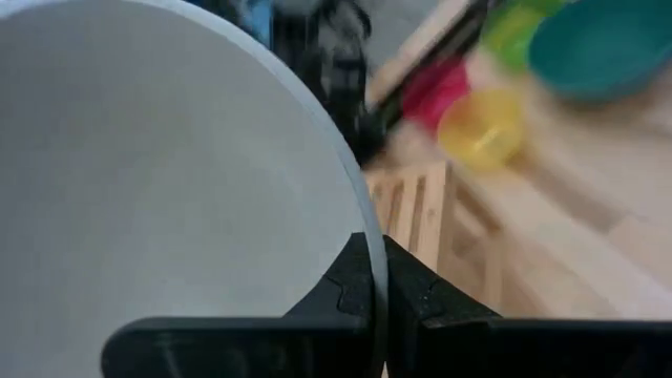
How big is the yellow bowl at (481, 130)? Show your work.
Physical size ≈ 12.2 cm
Edge pixels: (437, 135), (522, 125)
Size in the image = √((522 − 437)² + (135 − 125)²) = 86 px
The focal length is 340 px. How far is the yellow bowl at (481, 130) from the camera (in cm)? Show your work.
Depth = focal length × physical size ÷ size in the image = 340 × 12.2 ÷ 86 = 48.2 cm
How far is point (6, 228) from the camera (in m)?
0.130
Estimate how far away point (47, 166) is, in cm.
12.8
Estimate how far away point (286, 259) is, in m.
0.126
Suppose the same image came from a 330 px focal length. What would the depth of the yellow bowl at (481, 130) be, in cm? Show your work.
Depth = focal length × physical size ÷ size in the image = 330 × 12.2 ÷ 86 = 46.8 cm
